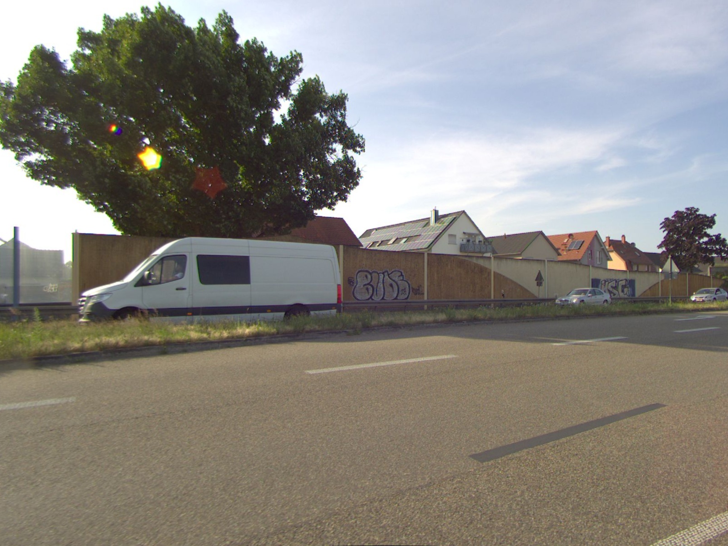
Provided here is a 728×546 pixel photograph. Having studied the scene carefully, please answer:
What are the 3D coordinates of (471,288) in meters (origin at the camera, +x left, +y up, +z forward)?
(-7.37, -1.05, 30.27)

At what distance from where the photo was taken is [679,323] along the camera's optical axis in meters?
14.1

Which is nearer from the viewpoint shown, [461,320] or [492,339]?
[492,339]

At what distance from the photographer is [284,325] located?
34.1 ft

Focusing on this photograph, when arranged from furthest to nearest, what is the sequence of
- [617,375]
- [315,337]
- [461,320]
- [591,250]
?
[591,250] → [461,320] → [315,337] → [617,375]

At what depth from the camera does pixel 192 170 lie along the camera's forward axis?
21.3 m

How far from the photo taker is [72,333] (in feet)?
27.1

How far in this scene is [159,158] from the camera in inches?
797

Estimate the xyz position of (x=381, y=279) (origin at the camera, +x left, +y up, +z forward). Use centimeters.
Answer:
(-105, -34, 2638)

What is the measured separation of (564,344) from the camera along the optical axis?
9.29 m

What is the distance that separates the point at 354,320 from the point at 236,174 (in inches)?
641

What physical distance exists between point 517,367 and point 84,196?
23.7m

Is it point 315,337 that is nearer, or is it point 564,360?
point 564,360

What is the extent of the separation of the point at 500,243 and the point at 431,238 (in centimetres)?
1789

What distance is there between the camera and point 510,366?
7157mm

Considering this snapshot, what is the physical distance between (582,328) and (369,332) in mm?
6186

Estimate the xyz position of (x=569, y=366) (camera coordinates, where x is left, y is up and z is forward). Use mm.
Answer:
(-3356, -1464, 7112)

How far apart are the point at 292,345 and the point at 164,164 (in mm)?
15171

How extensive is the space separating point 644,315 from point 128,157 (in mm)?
25288

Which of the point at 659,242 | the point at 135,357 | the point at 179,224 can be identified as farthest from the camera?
the point at 659,242

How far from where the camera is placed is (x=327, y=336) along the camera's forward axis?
10103 mm

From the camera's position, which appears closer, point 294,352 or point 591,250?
point 294,352

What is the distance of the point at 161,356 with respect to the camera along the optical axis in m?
7.73
